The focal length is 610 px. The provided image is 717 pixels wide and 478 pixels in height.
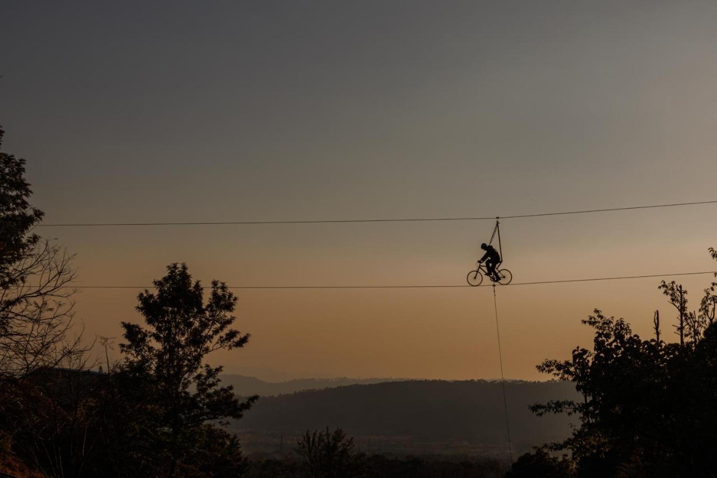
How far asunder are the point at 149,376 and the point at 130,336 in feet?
10.1

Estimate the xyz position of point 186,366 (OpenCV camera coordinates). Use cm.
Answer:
(-1045, 775, 3694)

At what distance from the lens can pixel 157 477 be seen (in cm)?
3412

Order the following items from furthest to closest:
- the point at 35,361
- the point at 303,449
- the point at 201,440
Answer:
the point at 303,449, the point at 201,440, the point at 35,361

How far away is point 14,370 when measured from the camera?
2039 cm

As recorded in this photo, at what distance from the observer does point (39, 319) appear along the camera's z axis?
21.0 metres

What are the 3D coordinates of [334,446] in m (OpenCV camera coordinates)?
(-1.76, 15.32, 44.91)

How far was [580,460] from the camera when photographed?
42.6 meters

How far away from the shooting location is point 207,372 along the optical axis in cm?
3769

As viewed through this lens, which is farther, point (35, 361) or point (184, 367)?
point (184, 367)

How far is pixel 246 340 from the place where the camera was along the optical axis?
3897cm

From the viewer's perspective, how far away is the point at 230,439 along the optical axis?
4241cm

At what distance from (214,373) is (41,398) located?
17834 millimetres

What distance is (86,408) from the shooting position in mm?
21672

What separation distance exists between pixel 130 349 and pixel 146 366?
160 centimetres

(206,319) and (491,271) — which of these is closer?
(491,271)

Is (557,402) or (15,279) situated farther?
(557,402)

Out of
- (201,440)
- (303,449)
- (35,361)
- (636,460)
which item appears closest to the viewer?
(35,361)

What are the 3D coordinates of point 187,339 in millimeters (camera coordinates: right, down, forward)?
(-10598, 6209, 37719)

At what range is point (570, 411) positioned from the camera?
27.9m

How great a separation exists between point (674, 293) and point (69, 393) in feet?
84.5

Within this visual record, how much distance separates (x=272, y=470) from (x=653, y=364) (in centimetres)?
6613

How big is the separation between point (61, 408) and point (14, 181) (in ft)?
48.2
